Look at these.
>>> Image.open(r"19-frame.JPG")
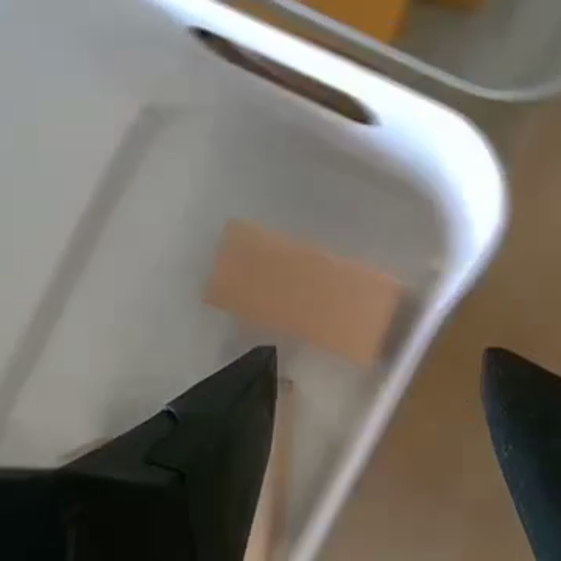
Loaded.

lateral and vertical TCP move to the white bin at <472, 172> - right: 21 mm / up: 40 mm
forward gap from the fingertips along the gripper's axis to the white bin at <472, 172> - 24 mm
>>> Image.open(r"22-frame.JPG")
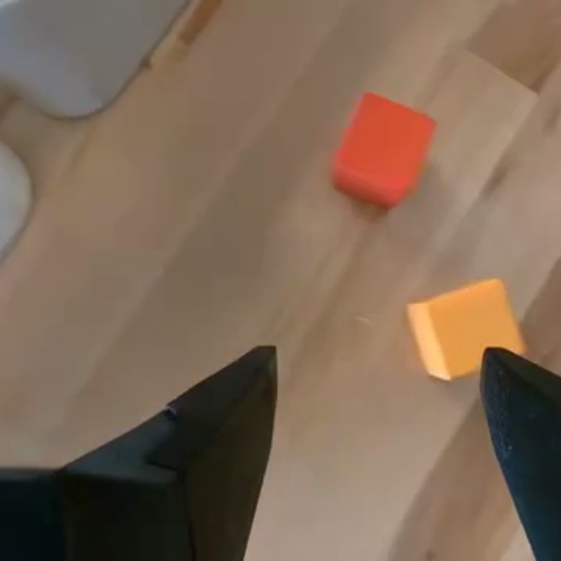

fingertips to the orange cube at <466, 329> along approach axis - 68 mm
